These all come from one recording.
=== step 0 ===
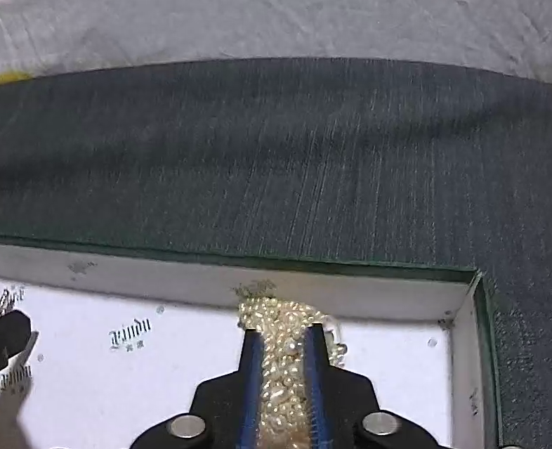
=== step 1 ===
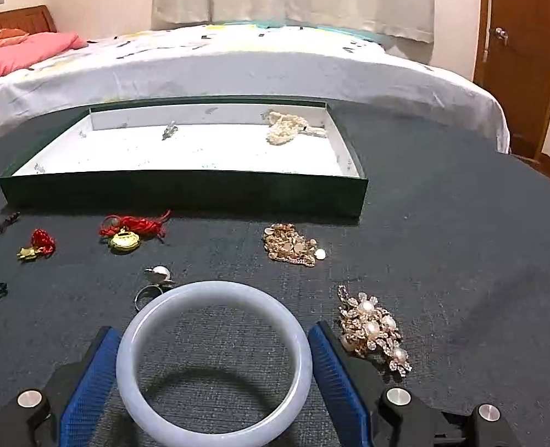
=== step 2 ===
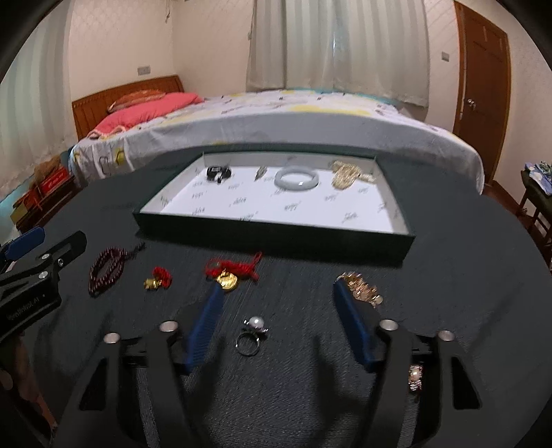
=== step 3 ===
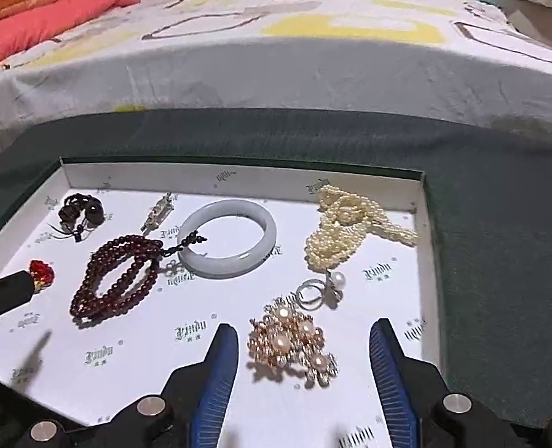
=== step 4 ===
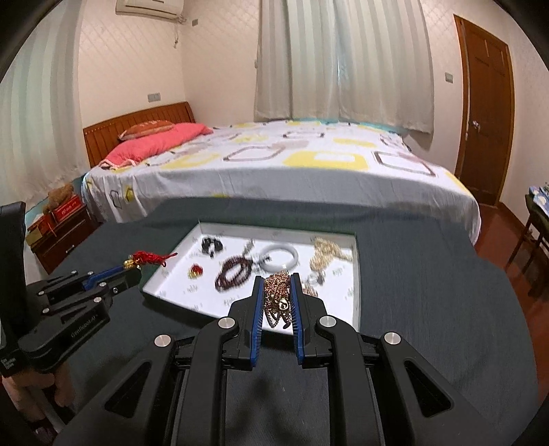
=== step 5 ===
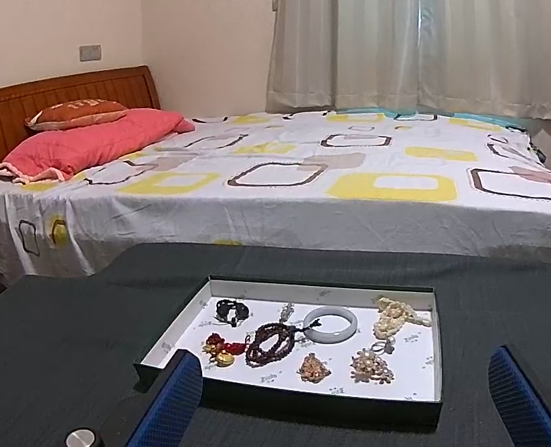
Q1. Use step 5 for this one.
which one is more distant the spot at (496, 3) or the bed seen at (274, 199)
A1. the spot at (496, 3)

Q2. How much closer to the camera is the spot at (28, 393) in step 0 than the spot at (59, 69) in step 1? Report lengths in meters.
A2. 0.551 meters

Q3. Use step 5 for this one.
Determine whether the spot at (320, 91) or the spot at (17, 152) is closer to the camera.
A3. the spot at (17, 152)

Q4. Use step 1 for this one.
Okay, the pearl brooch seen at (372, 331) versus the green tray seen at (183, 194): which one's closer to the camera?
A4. the pearl brooch

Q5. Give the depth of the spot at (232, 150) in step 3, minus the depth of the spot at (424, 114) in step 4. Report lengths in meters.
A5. -0.913 meters

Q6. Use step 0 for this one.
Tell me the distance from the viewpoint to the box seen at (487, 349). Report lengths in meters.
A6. 0.116 meters

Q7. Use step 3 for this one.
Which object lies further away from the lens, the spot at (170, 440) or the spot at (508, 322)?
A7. the spot at (508, 322)

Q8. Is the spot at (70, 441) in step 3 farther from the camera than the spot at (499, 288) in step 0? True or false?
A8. false

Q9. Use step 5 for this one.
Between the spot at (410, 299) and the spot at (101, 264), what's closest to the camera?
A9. the spot at (410, 299)

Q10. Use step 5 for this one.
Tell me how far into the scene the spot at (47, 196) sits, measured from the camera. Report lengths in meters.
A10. 1.074 meters

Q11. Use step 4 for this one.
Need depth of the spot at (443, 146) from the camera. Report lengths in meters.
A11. 1.422 meters

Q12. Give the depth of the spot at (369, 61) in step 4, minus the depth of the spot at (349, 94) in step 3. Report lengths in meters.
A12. 0.759 meters

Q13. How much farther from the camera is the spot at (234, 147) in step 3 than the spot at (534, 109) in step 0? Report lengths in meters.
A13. 0.141 meters

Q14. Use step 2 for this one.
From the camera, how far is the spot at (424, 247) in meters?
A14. 0.206 meters

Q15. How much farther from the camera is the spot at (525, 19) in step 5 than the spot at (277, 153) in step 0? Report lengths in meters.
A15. 1.295 meters

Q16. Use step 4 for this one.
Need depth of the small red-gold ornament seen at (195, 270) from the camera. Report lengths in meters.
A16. 0.345 meters

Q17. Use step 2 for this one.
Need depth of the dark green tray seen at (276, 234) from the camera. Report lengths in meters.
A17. 0.199 meters

